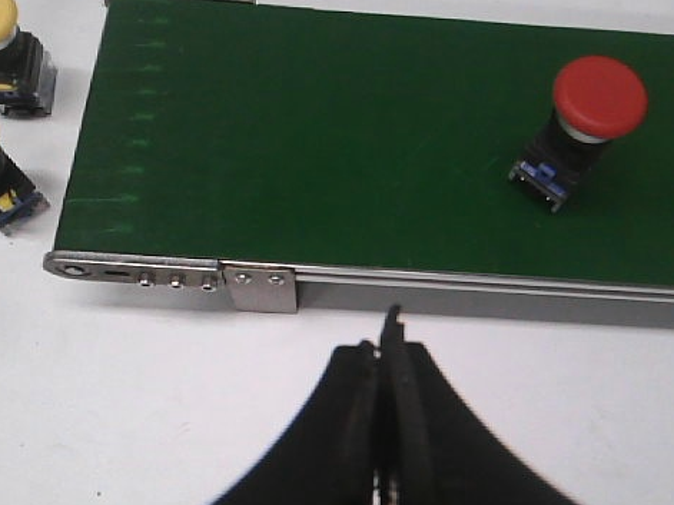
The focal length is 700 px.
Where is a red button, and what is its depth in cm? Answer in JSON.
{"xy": [600, 96], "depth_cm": 29.0}
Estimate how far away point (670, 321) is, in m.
0.405
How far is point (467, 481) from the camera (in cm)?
7.2
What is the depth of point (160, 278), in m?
0.330
